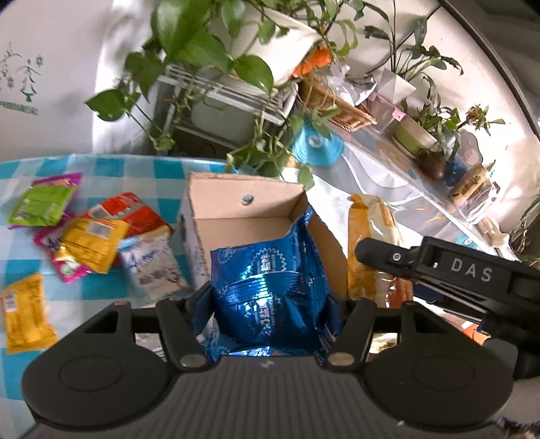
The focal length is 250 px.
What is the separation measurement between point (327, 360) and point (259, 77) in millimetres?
318

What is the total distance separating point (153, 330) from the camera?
85mm

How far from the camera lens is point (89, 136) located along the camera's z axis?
0.328 m

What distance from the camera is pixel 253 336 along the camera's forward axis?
11.0cm

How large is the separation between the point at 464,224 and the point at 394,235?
0.652m

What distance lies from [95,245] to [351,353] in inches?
9.96

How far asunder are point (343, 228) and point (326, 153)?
21.3cm

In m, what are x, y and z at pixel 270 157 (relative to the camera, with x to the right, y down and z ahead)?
(0.007, -0.121, 0.423)

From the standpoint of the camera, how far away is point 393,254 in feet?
0.413

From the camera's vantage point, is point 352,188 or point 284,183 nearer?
point 284,183

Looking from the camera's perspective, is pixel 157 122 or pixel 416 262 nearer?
pixel 416 262

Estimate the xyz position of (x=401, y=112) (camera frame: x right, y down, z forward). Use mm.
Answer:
(374, -320, 578)

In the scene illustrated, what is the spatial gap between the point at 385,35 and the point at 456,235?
1.977ft

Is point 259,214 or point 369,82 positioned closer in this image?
point 259,214

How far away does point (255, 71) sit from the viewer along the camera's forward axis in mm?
278

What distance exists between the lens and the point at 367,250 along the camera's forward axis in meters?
0.142

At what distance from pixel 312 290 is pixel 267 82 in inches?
10.86

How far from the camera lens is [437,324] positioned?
70 millimetres

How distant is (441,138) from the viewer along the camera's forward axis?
557mm

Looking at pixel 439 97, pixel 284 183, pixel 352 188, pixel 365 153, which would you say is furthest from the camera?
pixel 439 97

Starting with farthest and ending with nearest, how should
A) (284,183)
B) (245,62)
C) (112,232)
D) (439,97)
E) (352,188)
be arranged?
(439,97), (352,188), (284,183), (245,62), (112,232)

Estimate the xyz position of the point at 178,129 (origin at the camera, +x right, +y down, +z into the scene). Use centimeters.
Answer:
(-23.9, -26.5, 61.7)

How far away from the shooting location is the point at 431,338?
0.061 m
